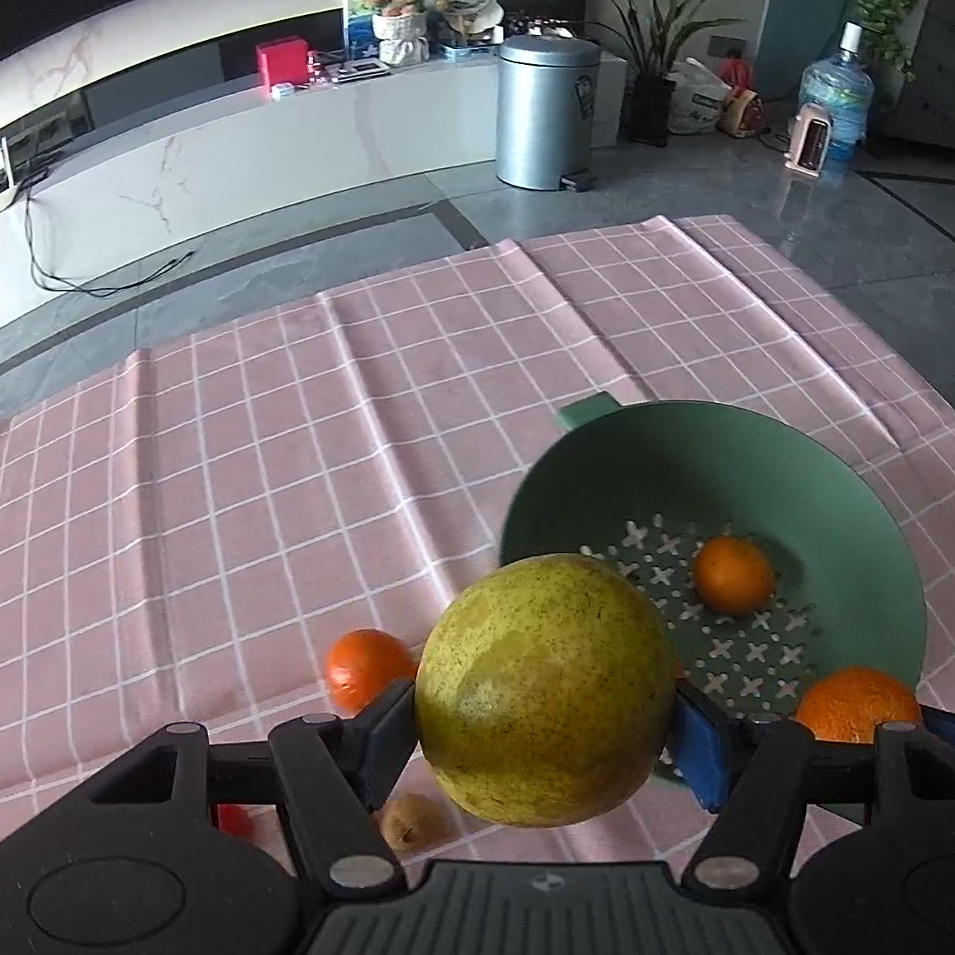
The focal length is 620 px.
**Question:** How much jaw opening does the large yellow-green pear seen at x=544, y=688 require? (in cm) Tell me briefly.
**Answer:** Roughly 5.4 centimetres.

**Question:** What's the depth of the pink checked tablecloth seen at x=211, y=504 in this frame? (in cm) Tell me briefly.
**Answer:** About 34.3 centimetres from the camera.

